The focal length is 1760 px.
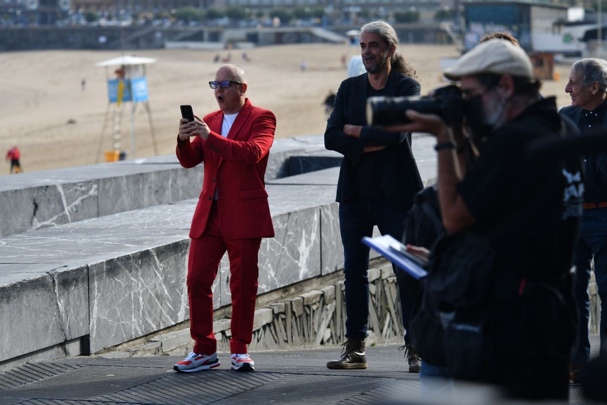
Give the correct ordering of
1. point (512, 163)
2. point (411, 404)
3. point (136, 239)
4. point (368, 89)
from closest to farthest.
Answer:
point (411, 404), point (512, 163), point (368, 89), point (136, 239)

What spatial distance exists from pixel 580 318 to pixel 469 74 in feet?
18.0

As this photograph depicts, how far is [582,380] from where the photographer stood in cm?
336

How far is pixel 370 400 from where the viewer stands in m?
8.22

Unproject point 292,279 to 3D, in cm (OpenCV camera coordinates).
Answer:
(-8, 58, 1330)

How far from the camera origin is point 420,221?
573 cm

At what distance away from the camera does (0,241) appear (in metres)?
12.0

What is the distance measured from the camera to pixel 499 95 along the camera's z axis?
5.06m

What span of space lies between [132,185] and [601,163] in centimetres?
883

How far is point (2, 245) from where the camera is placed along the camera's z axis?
38.2 ft

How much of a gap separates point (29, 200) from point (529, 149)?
39.6 ft

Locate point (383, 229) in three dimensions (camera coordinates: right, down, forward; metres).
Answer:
(0.44, 0.15, 9.74)

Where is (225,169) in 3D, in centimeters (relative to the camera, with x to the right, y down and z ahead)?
(-42, -18, 955)

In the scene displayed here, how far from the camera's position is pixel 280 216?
1280 cm

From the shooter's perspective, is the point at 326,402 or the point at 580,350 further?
the point at 580,350

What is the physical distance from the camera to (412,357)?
32.3 ft

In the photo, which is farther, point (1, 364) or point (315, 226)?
point (315, 226)

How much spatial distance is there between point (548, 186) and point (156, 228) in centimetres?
786

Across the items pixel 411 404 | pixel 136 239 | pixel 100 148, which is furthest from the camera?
pixel 100 148

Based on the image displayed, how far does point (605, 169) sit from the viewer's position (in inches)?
379

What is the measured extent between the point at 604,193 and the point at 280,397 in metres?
2.36

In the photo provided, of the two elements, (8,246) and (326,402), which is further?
(8,246)

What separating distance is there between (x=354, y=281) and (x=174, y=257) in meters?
1.75
